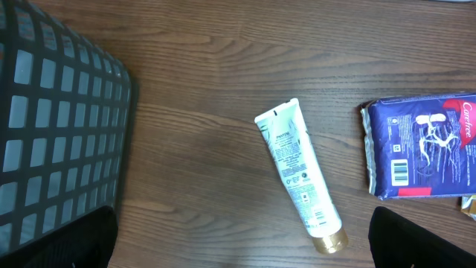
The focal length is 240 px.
Along its longest axis, how long is the white tube in cm?
Answer: 18.8
Jaw opening for the white tube in cm?
Answer: 5.4
How far away from the viewer does the white barcode at (399, 163) sit in cm?
Answer: 29.8
Give me the depth of the white tube. [cm]
Answer: 34.9
Please compute the straight-line distance between the white barcode at (399, 163) and the white tube at (281, 125). [cm]
Answer: 15.5
Give me the depth of the purple pack. [cm]
Answer: 29.1
